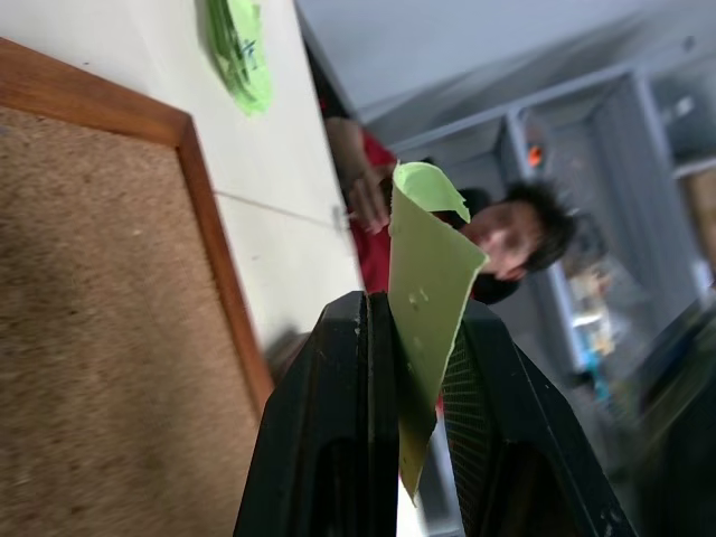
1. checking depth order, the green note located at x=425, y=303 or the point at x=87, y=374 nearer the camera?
The green note located at x=425, y=303 is nearer.
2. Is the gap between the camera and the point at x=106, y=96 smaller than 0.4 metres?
yes
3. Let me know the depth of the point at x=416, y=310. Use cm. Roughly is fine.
Roughly 7 centimetres from the viewpoint.
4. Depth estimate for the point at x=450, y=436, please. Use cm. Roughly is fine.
The point at x=450, y=436 sits about 8 centimetres away.
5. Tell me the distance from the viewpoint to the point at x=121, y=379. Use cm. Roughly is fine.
That's 13 centimetres.
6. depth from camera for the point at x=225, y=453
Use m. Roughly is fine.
I'd say 0.17 metres.
